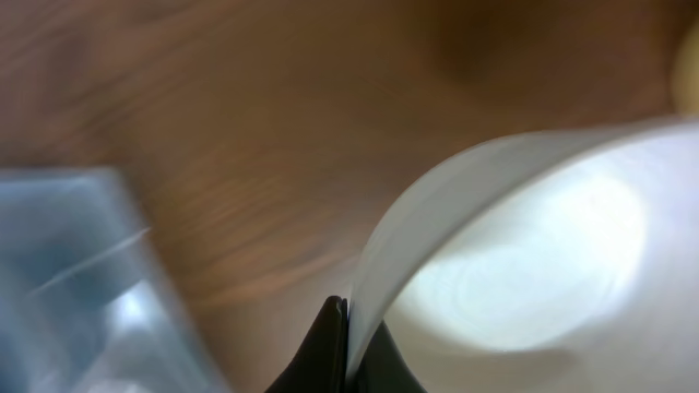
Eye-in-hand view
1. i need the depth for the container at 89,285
0.365 m
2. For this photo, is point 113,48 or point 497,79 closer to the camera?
point 497,79
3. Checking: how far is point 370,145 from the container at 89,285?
0.330 m
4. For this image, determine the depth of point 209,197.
0.312 m
